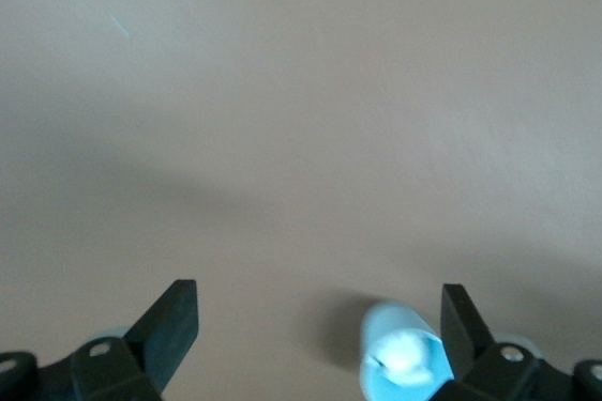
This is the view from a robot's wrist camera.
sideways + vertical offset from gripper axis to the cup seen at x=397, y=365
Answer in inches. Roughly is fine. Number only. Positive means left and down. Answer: -2, 6
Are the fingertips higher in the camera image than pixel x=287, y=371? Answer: yes
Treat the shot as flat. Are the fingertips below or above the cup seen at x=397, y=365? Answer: above
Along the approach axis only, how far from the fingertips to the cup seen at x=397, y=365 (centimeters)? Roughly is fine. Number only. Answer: 20
